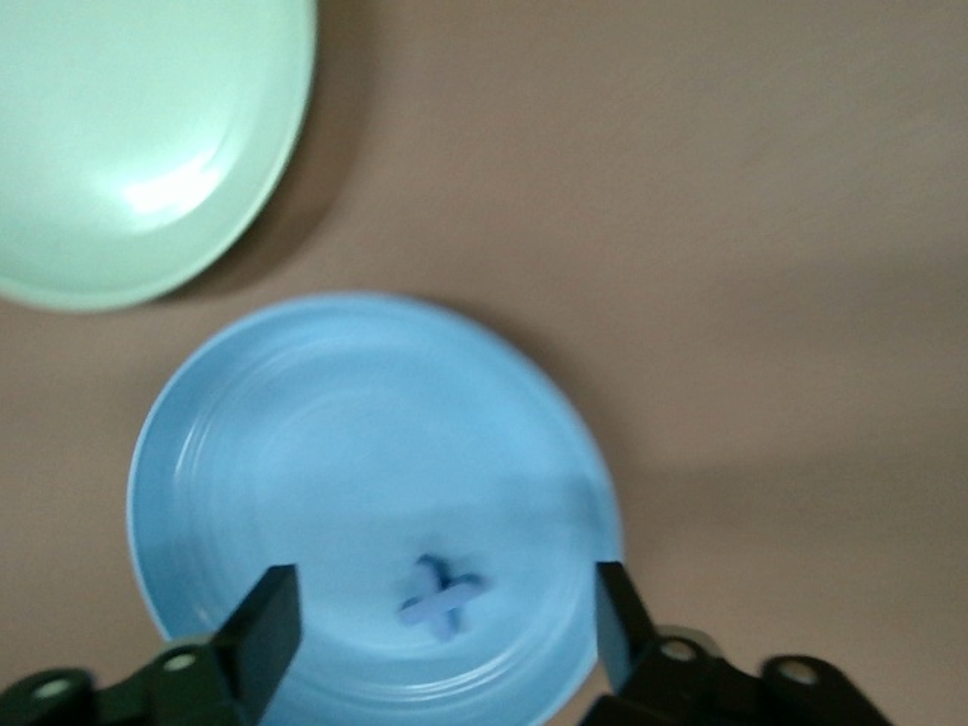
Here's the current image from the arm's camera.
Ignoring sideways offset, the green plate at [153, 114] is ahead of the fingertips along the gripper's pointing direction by 8.7cm.
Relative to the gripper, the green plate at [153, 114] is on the left.
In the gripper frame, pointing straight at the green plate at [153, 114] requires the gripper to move up.
